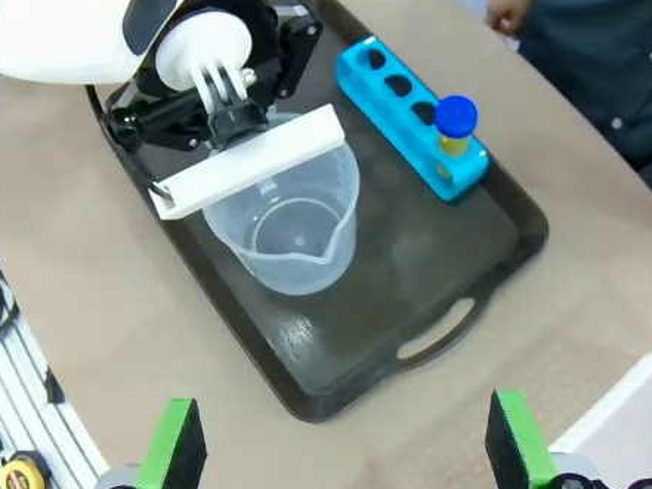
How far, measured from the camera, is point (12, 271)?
517 mm

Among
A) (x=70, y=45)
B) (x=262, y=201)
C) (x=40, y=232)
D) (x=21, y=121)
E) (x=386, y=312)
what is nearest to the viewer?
(x=70, y=45)

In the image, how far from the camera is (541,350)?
453mm

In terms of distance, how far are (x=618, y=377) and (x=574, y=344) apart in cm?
5.6

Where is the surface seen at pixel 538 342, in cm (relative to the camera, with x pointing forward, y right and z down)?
(45.6, 19.3, 8.8)

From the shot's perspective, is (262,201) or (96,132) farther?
(96,132)

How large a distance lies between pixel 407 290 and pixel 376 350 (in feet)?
0.201

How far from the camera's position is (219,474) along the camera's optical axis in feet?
1.458

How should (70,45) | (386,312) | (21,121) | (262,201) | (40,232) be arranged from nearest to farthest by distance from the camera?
(70,45) → (262,201) → (386,312) → (40,232) → (21,121)

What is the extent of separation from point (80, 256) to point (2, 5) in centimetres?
39.5

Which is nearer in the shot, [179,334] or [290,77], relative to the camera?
[290,77]

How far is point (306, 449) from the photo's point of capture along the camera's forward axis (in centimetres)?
44.6

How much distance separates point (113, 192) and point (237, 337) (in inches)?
8.58

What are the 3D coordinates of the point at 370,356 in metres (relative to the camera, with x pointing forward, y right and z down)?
(0.462, 0.039, 0.098)

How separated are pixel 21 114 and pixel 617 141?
0.707 m

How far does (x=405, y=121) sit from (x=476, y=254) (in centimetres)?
13.7

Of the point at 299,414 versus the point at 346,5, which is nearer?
the point at 299,414

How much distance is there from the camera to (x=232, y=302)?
1.566ft

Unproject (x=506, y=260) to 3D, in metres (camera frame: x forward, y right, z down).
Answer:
(0.473, 0.165, 0.015)

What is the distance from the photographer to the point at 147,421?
0.463m

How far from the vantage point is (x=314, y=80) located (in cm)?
54.6

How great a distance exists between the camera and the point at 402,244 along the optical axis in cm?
48.8

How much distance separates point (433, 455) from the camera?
435 millimetres
